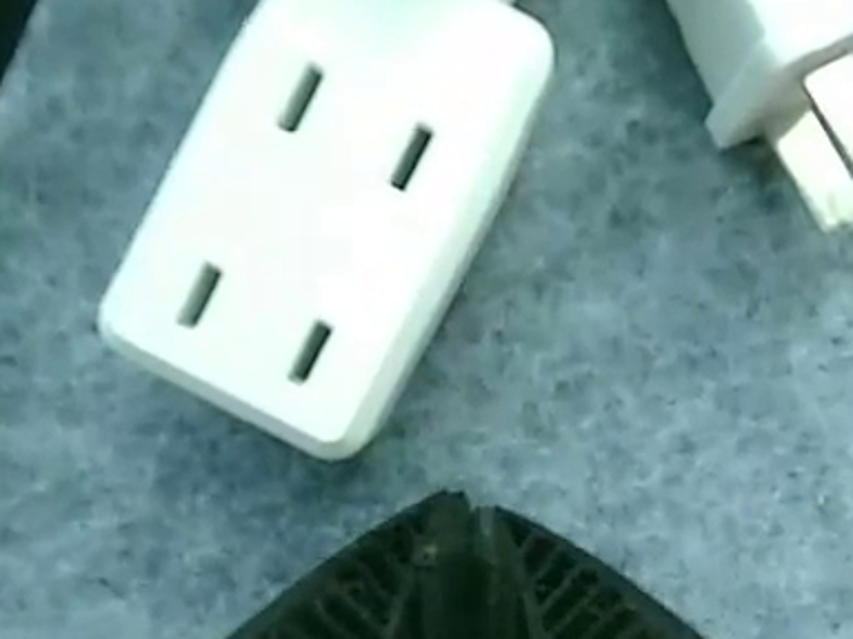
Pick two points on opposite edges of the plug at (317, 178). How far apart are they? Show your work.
Physical span ≈ 3.1 cm
Edge pixels: (195, 115), (469, 258)
Span in the image = √((469 − 195)² + (258 − 115)²) = 309 px
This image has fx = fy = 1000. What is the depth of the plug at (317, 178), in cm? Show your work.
Depth = focal length × physical span ÷ span in the image = 1000 × 3.1 ÷ 309 = 10.0 cm
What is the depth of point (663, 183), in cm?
12.1
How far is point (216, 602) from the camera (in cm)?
12.2
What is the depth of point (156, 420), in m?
0.12
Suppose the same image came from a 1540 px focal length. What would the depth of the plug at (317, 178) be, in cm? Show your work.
Depth = focal length × physical span ÷ span in the image = 1540 × 3.1 ÷ 309 = 15.4 cm
